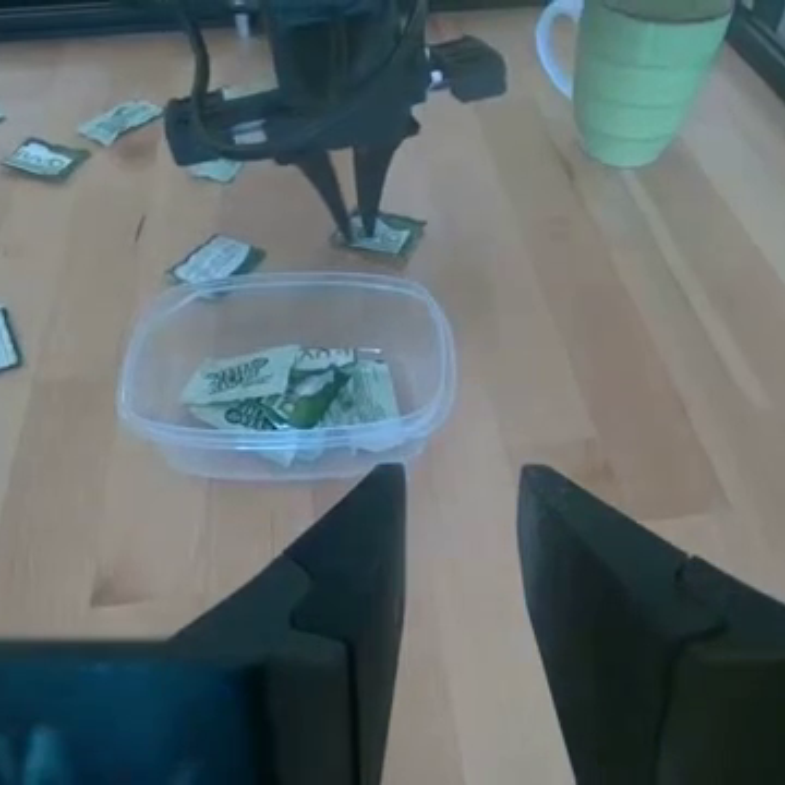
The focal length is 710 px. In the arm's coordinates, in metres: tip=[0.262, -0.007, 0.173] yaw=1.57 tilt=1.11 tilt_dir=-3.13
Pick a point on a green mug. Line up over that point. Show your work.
Green mug: pixel (646, 77)
Spot straight below the gripper: below the image
Offset right in the image ≈ 0.141 m
Offset up in the image ≈ 0.370 m
Image right, in the arm's axes = (cos(yaw), sin(yaw)) = (cos(1.57), sin(1.57)) = (0.001, 1.000)
Image up, in the arm's axes = (-sin(yaw), cos(yaw)) = (-1.000, 0.001)
Move = offset right · image right + offset up · image up = 0.141 · (0.001, 1.000) + 0.370 · (-1.000, 0.001) = (-0.370, 0.141) m
New position = tip + move = (0.262, -0.007) + (-0.370, 0.141) = (-0.108, 0.134) m
Length of the move = √((-0.370)² + 0.141²) = 0.396 m
Already lined up (within 0.02 m)? 0.396 ≥ 0.02, so no
